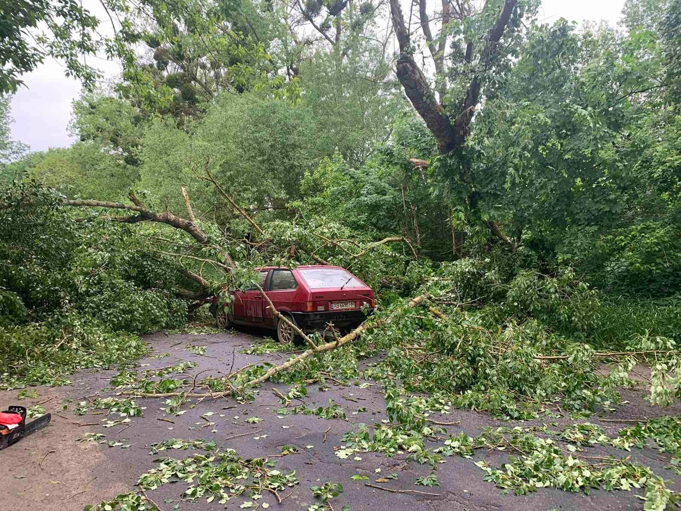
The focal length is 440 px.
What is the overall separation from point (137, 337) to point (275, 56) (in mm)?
16059

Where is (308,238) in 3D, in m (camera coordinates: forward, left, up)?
(9.51, 0.69, 0.36)

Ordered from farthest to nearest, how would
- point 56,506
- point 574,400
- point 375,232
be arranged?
point 375,232 → point 574,400 → point 56,506

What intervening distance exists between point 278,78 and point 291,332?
5.47 m

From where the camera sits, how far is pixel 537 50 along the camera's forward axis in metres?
7.92

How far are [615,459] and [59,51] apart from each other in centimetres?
1088

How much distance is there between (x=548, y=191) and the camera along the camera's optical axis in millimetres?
8086

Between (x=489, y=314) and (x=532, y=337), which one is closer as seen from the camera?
(x=532, y=337)

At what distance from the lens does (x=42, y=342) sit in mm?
6953

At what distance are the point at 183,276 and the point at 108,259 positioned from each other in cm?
291

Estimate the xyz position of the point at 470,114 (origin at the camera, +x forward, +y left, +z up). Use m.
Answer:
(8.99, -2.68, 2.89)

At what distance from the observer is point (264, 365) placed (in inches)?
243

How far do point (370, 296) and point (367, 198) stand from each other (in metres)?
6.12

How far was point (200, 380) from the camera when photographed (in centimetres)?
583

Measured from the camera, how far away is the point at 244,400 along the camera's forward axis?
5082 millimetres

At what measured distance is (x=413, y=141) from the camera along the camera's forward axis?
39.0 feet

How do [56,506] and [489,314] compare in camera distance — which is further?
[489,314]

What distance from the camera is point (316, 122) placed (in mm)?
21859

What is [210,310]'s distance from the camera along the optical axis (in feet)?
39.4

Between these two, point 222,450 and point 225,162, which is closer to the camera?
point 222,450

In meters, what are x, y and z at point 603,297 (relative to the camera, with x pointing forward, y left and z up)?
(8.98, -5.39, -0.86)

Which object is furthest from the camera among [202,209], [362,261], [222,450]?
[202,209]

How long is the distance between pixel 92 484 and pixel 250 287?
5.99 meters
